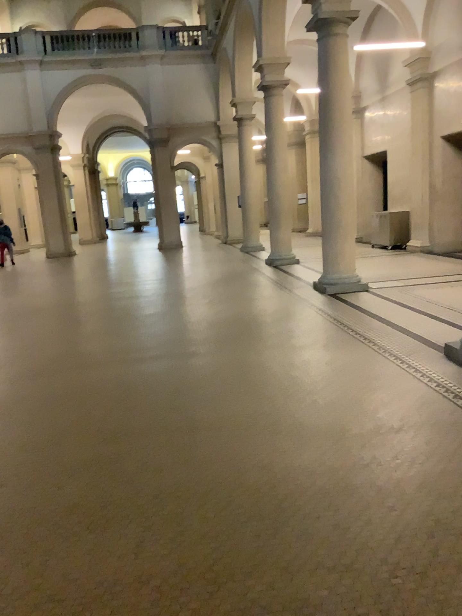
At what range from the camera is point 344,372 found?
4516 mm

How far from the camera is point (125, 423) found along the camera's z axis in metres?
3.81

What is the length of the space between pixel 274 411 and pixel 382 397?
854 mm

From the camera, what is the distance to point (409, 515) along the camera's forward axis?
2512mm

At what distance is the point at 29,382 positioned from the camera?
4.83 meters

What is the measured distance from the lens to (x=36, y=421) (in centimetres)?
395

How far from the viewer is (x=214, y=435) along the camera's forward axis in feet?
11.5

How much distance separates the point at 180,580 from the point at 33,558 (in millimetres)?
716

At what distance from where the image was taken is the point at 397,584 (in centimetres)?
207

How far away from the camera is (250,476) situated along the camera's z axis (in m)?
2.96

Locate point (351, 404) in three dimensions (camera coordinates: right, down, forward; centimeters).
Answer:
(91, 77, 386)

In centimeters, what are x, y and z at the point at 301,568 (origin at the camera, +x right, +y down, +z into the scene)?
(30, 114, 220)

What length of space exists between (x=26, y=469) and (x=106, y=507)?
2.56ft

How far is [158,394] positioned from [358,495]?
2.10m

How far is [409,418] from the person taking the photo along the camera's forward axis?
139 inches

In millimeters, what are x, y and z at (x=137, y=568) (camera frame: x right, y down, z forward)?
(-410, 1178, 2264)

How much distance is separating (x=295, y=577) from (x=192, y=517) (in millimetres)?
656
